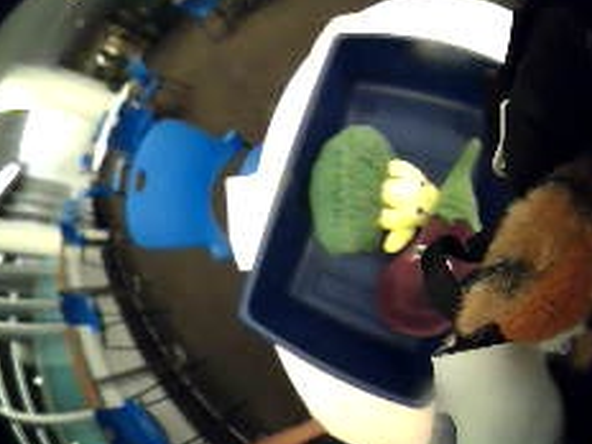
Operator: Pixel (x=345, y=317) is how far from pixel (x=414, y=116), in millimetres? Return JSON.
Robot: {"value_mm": 303}
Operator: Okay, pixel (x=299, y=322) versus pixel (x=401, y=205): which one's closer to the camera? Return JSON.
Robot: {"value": "pixel (x=401, y=205)"}
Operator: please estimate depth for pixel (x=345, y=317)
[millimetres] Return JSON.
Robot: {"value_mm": 269}
